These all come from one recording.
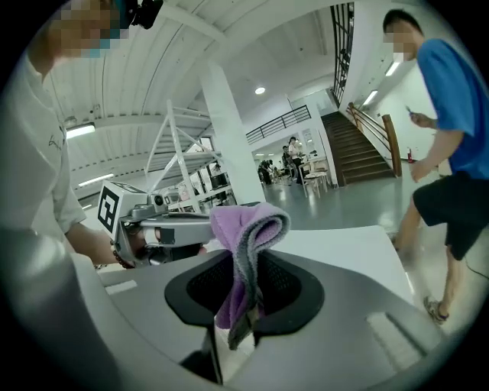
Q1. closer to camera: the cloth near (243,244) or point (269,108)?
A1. The cloth near (243,244).

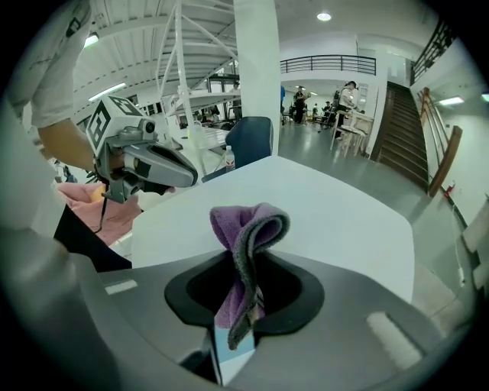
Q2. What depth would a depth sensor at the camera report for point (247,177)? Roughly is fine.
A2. 0.4 m.

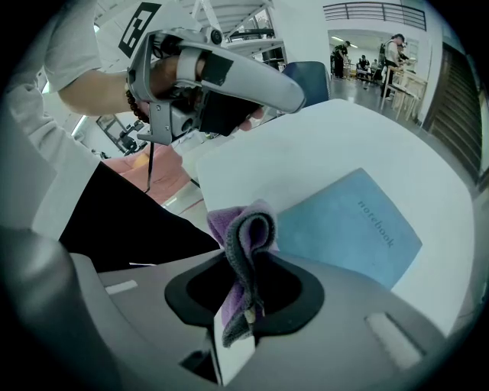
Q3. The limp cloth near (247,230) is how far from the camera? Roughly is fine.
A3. 0.1 m.

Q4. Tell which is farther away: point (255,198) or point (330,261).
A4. Point (255,198).

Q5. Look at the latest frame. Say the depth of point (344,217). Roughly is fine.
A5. 0.1 m.

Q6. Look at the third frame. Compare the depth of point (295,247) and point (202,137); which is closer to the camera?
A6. Point (295,247).

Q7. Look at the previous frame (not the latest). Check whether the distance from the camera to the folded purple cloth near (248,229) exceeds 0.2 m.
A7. No.

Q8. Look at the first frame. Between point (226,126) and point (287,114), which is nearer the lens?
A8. Point (226,126).

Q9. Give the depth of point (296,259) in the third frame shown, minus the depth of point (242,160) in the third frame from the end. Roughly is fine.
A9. -1.1 m.

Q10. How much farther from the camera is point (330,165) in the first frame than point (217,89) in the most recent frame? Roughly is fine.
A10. 2.2 m.

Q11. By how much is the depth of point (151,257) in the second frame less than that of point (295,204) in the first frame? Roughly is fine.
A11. 2.1 m.

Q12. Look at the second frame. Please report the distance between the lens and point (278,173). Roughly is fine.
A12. 0.4 m.

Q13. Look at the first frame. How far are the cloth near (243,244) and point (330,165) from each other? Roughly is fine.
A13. 3.0 m.

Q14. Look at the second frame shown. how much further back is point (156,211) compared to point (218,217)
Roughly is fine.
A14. 0.2 m.

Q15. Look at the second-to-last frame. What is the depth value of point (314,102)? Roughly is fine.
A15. 3.1 m.

